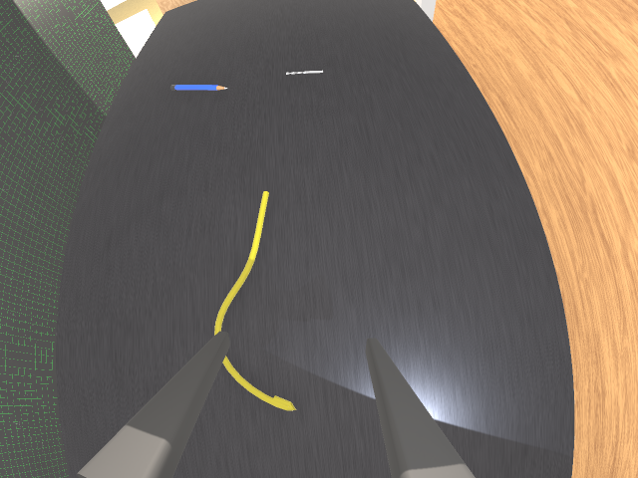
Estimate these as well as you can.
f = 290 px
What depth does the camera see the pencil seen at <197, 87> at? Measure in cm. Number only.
40.3

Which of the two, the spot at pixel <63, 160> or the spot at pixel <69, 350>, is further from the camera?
spot at pixel <63, 160>

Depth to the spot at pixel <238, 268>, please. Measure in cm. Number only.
29.5

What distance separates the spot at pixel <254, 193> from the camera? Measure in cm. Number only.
32.5

